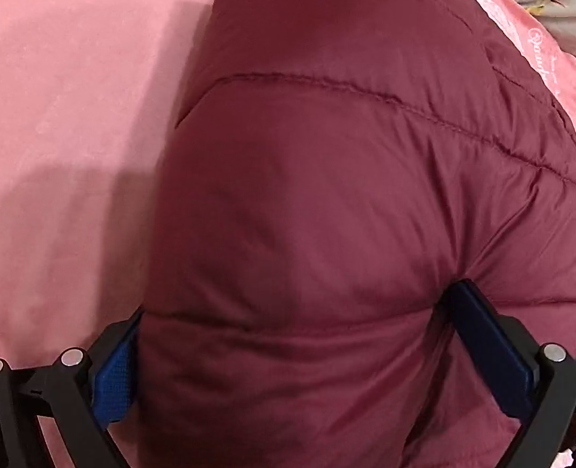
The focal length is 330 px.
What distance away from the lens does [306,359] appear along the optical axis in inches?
3.12

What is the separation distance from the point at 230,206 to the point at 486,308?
8.0 cm

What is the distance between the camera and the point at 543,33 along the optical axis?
47.8 cm

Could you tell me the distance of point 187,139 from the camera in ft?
0.297

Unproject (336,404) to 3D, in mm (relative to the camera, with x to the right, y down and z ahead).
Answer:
(12, 47, 81)

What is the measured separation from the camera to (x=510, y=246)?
0.102m

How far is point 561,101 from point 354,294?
0.743 meters

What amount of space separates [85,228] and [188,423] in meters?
0.081

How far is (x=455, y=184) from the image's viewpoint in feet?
0.304

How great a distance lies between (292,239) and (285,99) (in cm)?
3.6

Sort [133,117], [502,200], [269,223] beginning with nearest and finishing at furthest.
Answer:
[269,223], [502,200], [133,117]

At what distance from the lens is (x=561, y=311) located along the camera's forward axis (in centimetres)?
10.9

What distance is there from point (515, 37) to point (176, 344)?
28.15 inches

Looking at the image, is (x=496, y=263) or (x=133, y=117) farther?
(x=133, y=117)

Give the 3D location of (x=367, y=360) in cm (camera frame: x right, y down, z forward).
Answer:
(2.1, 3.6, 8.6)

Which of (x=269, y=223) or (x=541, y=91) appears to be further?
(x=541, y=91)

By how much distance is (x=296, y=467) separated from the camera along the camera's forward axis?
0.074 metres

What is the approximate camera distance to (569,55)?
49.9 cm

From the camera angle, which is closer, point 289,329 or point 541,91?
point 289,329

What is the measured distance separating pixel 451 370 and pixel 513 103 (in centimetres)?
10.5

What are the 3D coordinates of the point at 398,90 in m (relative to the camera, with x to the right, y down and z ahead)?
(0.032, -0.041, 0.085)

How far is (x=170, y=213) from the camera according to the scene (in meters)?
0.089

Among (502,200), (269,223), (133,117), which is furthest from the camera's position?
(133,117)
